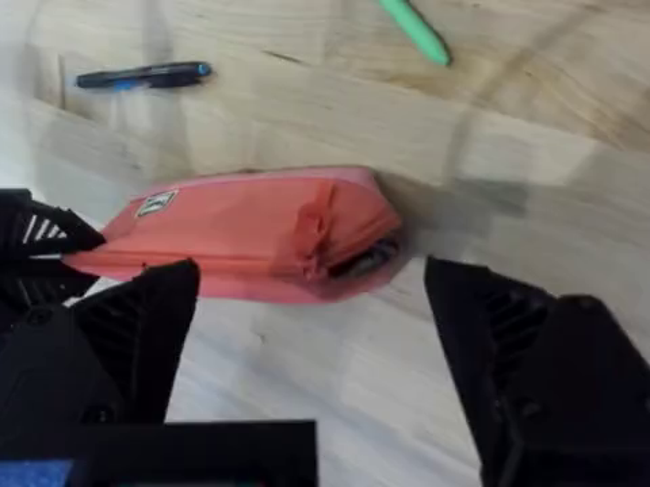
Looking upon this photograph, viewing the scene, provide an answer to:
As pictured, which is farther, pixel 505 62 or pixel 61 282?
pixel 61 282

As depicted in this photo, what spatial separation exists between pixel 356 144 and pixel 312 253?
0.326 feet

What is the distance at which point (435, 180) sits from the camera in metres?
0.29

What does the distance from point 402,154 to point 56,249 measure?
227 mm

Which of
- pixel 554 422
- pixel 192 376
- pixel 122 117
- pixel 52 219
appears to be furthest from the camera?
pixel 192 376

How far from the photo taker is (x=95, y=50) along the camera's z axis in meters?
0.39

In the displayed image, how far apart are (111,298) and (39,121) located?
14.77 inches

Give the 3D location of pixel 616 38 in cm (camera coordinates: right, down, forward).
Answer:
(13.7, -9.6, 23.5)

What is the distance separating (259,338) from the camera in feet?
1.30

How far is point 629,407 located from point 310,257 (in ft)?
0.51

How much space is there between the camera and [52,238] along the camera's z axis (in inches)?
12.23

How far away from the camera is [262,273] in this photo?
0.26 metres

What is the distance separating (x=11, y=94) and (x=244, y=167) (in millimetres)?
267

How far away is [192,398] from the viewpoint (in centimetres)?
46.1

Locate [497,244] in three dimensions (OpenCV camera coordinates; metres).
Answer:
(0.099, 0.000, 0.288)

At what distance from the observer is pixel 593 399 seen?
0.11m

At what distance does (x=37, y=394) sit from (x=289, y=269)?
149mm

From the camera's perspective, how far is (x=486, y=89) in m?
0.27

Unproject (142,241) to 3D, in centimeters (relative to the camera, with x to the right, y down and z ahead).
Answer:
(-11.2, -0.1, 30.1)

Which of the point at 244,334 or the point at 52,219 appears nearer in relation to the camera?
the point at 52,219

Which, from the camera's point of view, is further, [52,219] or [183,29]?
[183,29]

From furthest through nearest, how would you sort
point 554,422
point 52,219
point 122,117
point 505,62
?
point 122,117
point 52,219
point 505,62
point 554,422

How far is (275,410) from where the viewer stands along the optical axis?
16.31 inches
